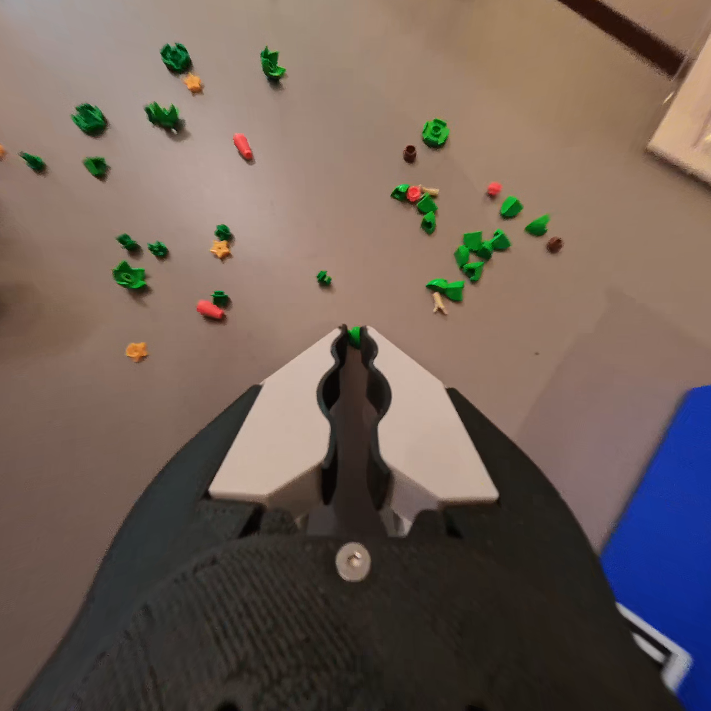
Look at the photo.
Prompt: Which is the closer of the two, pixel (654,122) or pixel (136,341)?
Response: Pixel (136,341) is nearer.

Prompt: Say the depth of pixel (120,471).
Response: I'd say 14.2 cm.

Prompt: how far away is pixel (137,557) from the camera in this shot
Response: Approximately 5.4 cm.

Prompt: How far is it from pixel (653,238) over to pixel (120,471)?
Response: About 31.1 cm.

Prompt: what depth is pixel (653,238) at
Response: Around 17.3 cm.

